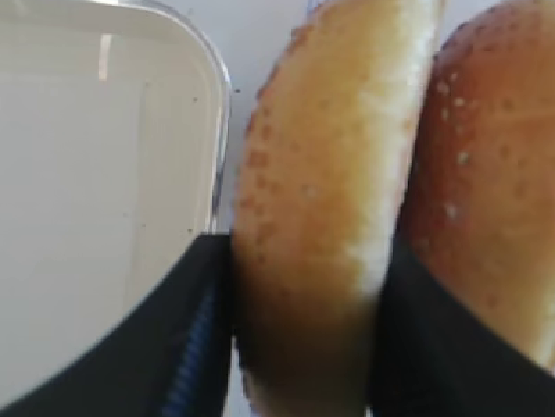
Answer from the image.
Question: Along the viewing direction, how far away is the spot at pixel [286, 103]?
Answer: 10.4 centimetres

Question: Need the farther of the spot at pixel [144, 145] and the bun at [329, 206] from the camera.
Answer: The spot at pixel [144, 145]

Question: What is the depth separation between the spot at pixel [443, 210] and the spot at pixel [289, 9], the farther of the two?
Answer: 7.6 centimetres

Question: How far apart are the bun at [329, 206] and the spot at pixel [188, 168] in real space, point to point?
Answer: 13.4 centimetres

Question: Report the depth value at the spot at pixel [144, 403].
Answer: 7.0 centimetres

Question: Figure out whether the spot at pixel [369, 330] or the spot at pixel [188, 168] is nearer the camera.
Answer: The spot at pixel [369, 330]

